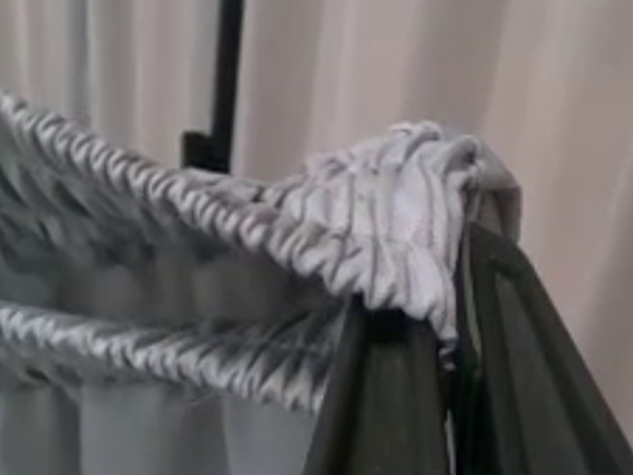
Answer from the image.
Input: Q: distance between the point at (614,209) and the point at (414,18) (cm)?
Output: 45 cm
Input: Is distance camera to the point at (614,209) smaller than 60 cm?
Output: nope
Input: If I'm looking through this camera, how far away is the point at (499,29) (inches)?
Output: 56 in
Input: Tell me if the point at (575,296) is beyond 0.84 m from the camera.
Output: yep
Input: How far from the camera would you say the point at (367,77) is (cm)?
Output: 163 cm
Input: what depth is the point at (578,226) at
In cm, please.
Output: 137 cm
